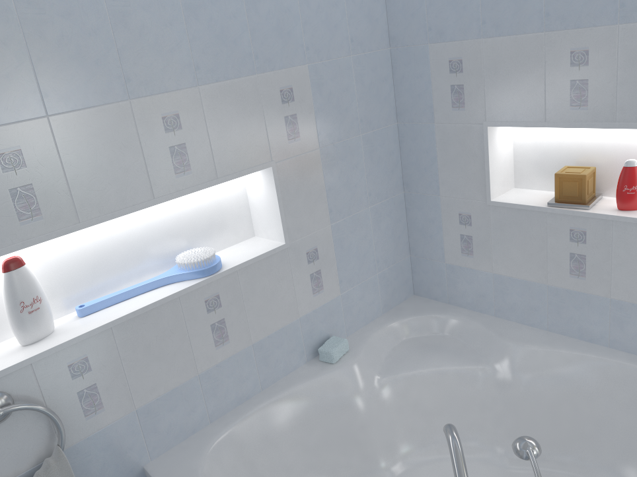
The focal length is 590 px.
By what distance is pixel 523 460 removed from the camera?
2359mm

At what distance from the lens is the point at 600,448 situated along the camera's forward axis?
7.38 ft

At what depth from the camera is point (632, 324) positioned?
221cm

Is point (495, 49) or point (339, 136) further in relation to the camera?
point (339, 136)

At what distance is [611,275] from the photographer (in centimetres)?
221

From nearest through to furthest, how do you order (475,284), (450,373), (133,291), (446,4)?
1. (133,291)
2. (446,4)
3. (450,373)
4. (475,284)

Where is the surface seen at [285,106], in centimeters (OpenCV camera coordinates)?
(-13, -51, 225)

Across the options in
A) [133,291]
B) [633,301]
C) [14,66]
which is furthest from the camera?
[633,301]

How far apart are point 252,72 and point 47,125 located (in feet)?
2.46

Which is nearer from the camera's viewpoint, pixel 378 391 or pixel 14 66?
pixel 14 66

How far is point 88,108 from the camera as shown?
1.74 metres

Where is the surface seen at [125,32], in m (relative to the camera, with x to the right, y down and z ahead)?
(-0.58, -0.62, 1.78)

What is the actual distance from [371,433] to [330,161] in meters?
1.15

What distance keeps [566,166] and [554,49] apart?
0.48 metres

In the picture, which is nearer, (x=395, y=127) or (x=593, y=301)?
(x=593, y=301)

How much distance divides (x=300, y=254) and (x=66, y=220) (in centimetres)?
96

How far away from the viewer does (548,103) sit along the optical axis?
2.17 meters

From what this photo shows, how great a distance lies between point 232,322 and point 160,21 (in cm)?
108

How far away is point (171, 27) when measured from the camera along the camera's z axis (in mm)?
1883

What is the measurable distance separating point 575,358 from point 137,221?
177 centimetres

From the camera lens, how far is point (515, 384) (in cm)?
239

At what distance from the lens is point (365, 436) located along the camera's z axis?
95.2 inches

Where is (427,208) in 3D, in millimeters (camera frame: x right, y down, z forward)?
(515, -140, 2752)
